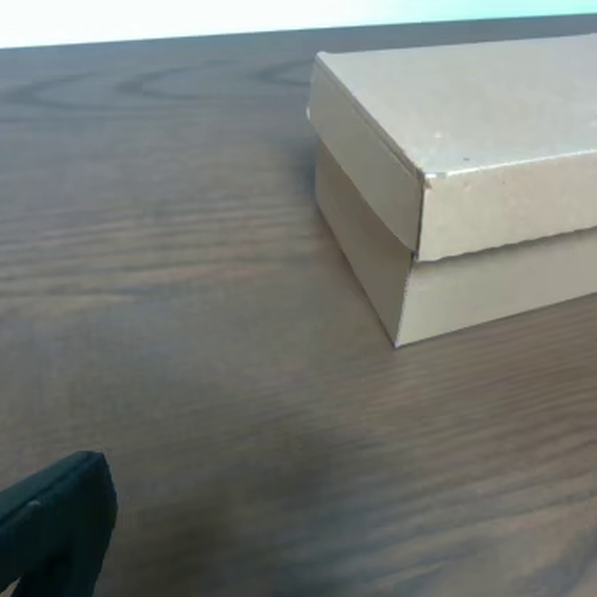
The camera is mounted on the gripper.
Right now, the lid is 18.6 cm from the gripper tips.
